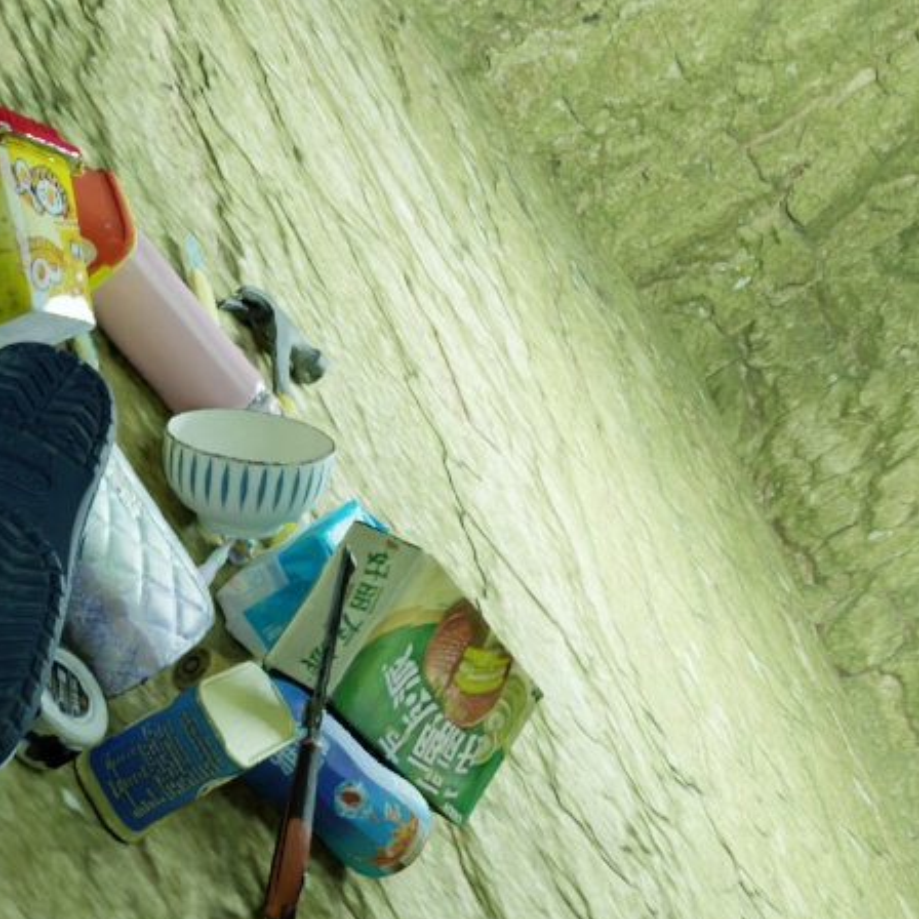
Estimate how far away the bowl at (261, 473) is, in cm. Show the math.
Endpoints: (163, 462), (334, 462)
Physical size: about 11.5 cm
Size in pixels = 334 - 163 = 171 px
Focal length: about 1880 px
Depth = focal length * physical size / size in pixels = 1880 * 11.5 / 171 = 126.4 cm
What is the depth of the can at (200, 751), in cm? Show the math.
Endpoints: (94, 808), (280, 692)
Physical size: about 11.7 cm
Size in pixels = sqrt((280 - 94)^2 + (808 - 692)^2) = 219 px
Depth = focal length * physical size / size in pixels = 1880 * 11.7 / 219 = 100.4 cm
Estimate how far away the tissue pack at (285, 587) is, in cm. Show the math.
Endpoints: (359, 502), (231, 633)
Physical size: about 12.4 cm
Size in pixels = sqrt((359 - 231)^2 + (633 - 502)^2) = 183 px
Depth = focal length * physical size / size in pixels = 1880 * 12.4 / 183 = 127.4 cm
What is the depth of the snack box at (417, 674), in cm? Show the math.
Endpoints: (316, 578), (511, 746)
Physical size: about 16.8 cm
Size in pixels = sqrt((511 - 316)^2 + (746 - 578)^2) = 257 px
Depth = focal length * physical size / size in pixels = 1880 * 16.8 / 257 = 122.9 cm
